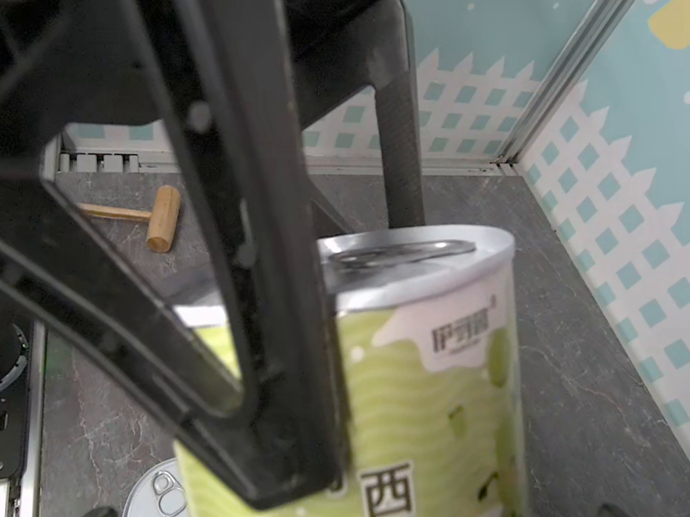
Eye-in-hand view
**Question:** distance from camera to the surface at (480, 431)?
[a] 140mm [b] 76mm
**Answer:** [b] 76mm

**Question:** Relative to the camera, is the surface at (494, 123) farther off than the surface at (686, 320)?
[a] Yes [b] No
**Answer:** [a] Yes

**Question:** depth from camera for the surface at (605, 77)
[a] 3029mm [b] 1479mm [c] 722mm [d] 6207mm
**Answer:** [c] 722mm

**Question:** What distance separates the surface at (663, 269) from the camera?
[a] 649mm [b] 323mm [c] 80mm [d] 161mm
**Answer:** [a] 649mm

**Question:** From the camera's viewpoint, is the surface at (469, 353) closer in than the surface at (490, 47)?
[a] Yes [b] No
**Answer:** [a] Yes

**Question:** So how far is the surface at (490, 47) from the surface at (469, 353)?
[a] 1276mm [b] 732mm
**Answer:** [b] 732mm

